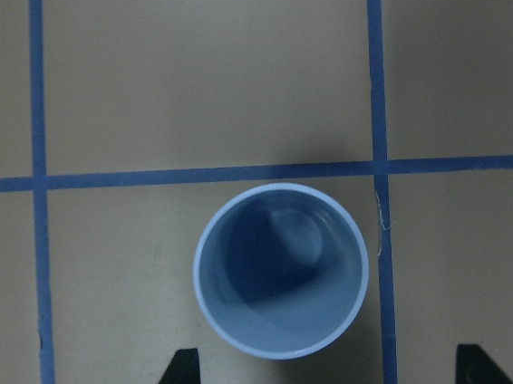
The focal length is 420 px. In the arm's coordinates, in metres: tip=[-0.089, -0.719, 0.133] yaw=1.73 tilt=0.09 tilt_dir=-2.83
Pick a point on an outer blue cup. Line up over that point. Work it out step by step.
Outer blue cup: pixel (281, 263)
Where the gripper would land: (322, 337)
Error right in the image ≈ -0.022 m
Error up in the image ≈ 0.016 m
Image right, in the arm's axes = (cos(yaw), sin(yaw)) = (cos(1.73), sin(1.73)) = (-0.159, 0.987)
Image up, in the arm's axes = (-sin(yaw), cos(yaw)) = (-0.987, -0.159)
Move = error right × image right + error up × image up = -0.022 × (-0.159, 0.987) + 0.016 × (-0.987, -0.159) = (-0.012, -0.024) m
Goal = tip + move = (-0.089, -0.719) + (-0.012, -0.024) = (-0.101, -0.743) m
Length of the move = √((-0.012)² + (-0.024)²) = 0.027 m
Lined up to begin with (within 0.02 m)? 0.027 ≥ 0.02, so no
